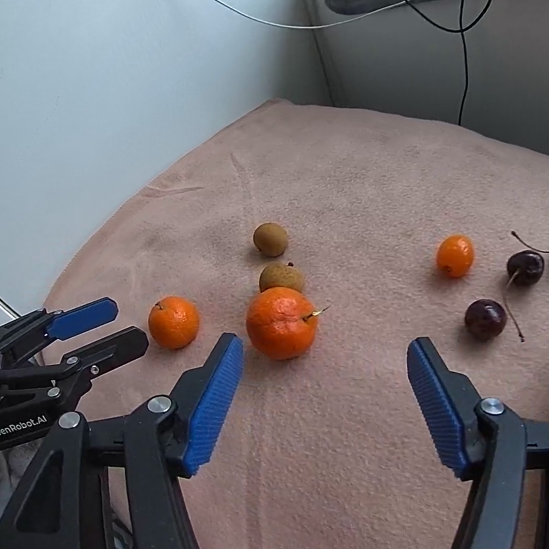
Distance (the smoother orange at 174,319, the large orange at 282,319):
3 inches.
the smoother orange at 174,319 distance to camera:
8 inches.
